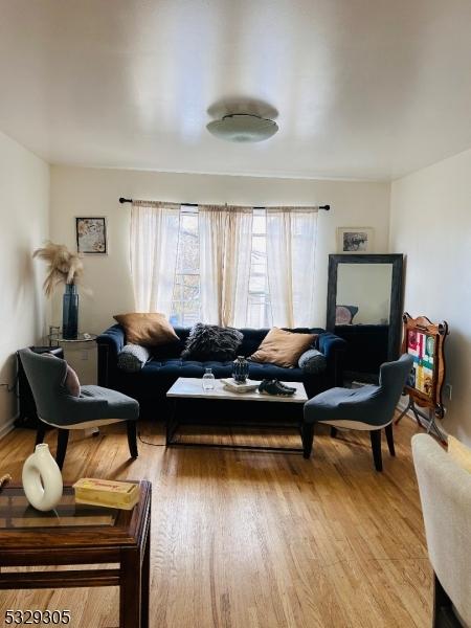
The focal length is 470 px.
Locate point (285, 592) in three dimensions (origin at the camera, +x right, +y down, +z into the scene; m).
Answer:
(0.22, 1.22, 2.07)

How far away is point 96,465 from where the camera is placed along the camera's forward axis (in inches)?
134

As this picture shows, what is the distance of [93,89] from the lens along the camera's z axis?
281 centimetres

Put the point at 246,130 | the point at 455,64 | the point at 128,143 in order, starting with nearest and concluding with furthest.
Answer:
1. the point at 455,64
2. the point at 246,130
3. the point at 128,143

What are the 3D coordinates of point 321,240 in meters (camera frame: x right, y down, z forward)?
(0.98, -0.84, 5.39)

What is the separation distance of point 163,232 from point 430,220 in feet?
8.95

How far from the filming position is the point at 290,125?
342 centimetres

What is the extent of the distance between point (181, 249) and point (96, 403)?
2.44 meters

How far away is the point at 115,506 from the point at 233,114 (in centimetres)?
250

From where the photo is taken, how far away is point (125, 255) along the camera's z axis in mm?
5199

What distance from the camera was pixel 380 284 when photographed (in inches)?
201

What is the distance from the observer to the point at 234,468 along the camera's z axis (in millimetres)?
3396

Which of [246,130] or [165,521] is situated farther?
[246,130]

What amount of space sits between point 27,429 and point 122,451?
1032mm

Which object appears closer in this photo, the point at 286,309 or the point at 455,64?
the point at 455,64

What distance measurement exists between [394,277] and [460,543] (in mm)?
4089

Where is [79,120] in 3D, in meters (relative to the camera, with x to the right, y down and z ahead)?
(-1.14, -1.40, 3.44)

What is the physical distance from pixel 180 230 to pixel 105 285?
1.03 m

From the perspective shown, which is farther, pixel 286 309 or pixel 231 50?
pixel 286 309

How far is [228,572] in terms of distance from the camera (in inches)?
87.1

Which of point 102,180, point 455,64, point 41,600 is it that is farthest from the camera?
point 102,180

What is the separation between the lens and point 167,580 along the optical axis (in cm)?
213

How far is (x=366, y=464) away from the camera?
3.52 meters
